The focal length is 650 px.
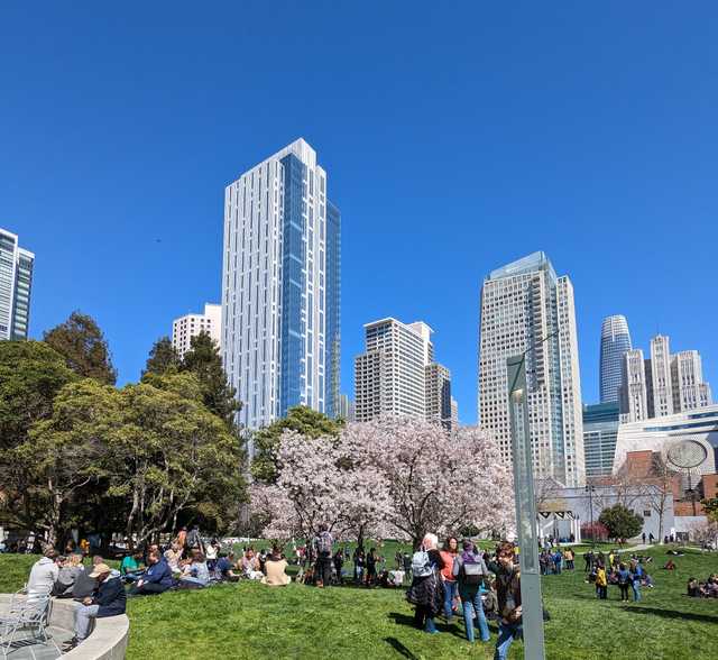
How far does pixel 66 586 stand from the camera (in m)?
13.6

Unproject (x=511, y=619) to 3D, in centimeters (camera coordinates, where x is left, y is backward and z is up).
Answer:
(-211, -899, -401)

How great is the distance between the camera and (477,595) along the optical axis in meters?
11.1

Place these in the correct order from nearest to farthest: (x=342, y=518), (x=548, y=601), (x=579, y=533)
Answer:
(x=548, y=601) → (x=342, y=518) → (x=579, y=533)

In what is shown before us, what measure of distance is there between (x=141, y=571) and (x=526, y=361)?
1391 centimetres

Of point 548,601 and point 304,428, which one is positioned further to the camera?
point 304,428

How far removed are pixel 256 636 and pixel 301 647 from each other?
86cm

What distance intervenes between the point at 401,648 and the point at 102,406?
22.8 m

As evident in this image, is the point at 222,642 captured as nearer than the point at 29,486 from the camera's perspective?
Yes

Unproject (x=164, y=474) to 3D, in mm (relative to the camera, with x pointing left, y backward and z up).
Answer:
(8785, -29250, -6506)

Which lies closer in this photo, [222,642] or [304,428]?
[222,642]

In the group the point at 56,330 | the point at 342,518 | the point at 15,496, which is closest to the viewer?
the point at 342,518

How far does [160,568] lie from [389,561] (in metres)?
35.5

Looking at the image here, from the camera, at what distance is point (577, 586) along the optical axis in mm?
28891

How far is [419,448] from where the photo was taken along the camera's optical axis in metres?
26.6

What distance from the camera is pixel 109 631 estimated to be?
8.92 metres

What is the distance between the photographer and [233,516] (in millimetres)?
43094

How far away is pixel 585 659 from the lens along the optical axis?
34.2 ft

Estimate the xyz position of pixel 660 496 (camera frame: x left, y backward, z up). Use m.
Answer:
(-35.90, -77.25, -19.86)

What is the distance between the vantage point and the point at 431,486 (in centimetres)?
2561

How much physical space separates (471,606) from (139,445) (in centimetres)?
2206

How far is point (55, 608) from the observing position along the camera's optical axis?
479 inches

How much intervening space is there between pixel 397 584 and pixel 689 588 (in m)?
11.4
